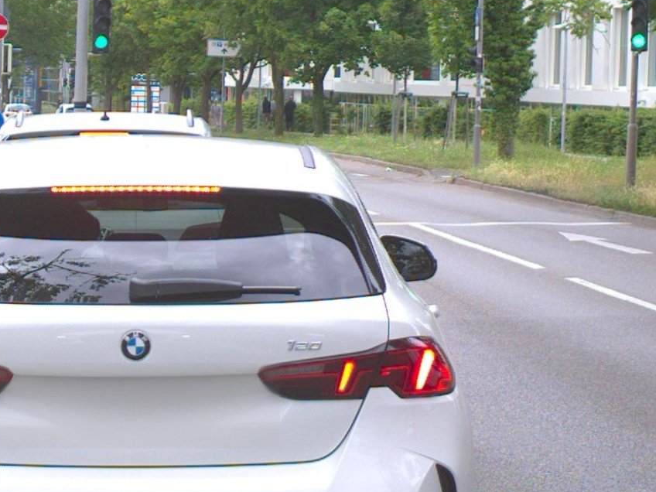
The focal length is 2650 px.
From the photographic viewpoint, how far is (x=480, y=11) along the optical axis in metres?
67.7

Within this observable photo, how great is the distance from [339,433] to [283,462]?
159mm

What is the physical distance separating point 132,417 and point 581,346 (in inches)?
486

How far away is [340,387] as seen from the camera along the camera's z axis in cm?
656

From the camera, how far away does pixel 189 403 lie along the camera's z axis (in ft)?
21.6

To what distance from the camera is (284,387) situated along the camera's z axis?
6.52m

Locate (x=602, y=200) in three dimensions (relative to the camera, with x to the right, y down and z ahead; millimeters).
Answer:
(4380, -722, 42621)

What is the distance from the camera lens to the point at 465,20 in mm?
74067

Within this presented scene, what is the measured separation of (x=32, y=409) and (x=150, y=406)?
0.29m

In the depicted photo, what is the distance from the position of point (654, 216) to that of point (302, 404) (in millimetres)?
32012

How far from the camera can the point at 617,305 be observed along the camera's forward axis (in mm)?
22419

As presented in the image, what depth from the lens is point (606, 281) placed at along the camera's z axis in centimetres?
2552

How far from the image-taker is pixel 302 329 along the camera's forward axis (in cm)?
651

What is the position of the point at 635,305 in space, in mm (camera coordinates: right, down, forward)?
(2571, 491, 22409)

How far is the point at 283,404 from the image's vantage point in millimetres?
6533

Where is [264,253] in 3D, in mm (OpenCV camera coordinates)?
(-155, 19, 6551)
